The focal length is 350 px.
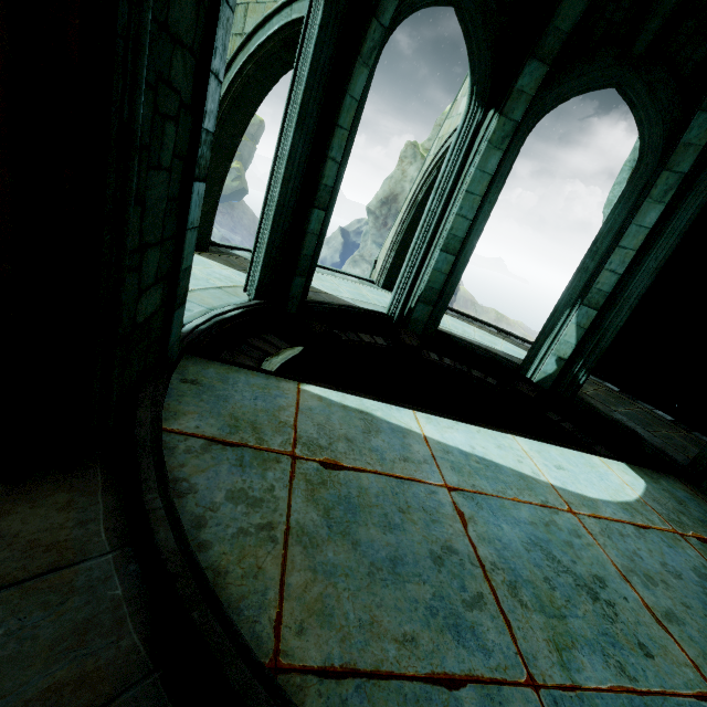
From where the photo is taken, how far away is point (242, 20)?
236 inches

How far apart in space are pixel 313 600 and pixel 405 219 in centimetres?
1024

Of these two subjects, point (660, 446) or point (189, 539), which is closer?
point (189, 539)

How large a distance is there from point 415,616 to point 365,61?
6.66m

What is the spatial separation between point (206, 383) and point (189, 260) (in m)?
1.30

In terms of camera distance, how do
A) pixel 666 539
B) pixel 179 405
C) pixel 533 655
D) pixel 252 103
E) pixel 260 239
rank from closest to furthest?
pixel 533 655, pixel 179 405, pixel 666 539, pixel 260 239, pixel 252 103

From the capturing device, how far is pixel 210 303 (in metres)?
5.69

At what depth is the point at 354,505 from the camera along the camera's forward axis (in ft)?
9.83

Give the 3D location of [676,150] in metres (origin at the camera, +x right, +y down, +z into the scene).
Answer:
(5.60, -3.51, 6.13)

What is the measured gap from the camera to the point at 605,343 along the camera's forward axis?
24.2ft

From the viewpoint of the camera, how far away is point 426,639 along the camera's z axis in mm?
2217

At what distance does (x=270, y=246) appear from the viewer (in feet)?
19.7

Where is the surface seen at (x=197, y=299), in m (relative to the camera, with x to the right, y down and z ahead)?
(-2.49, -0.85, 5.63)

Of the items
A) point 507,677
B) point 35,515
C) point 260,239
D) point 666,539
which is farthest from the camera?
point 260,239

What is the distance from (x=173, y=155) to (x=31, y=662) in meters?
2.95

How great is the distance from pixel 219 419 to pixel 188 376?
78 centimetres

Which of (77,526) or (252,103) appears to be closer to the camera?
(77,526)

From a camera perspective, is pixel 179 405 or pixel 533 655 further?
pixel 179 405

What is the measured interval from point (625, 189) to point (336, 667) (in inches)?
349

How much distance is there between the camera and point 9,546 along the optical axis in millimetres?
1859

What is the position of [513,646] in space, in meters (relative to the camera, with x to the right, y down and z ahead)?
(1.07, 1.96, 2.36)

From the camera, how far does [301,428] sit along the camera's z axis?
3.70 meters

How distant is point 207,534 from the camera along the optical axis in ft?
7.69
